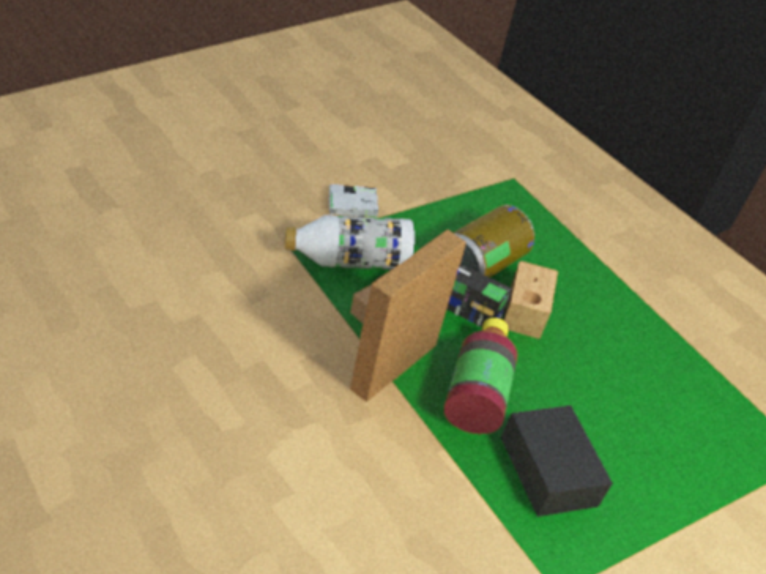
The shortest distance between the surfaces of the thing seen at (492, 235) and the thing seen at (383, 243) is 43 mm.
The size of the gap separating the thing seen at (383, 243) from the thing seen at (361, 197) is 61 mm.
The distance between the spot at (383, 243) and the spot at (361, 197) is 149 mm.
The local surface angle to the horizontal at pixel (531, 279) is 1 degree.
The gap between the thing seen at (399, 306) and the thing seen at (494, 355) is 34 mm.
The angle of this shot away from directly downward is 47 degrees.
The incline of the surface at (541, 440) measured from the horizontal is 0 degrees.
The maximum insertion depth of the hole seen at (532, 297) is 15 mm.
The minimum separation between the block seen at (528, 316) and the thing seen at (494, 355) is 38 mm.
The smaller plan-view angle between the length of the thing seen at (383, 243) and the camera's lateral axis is 5 degrees.
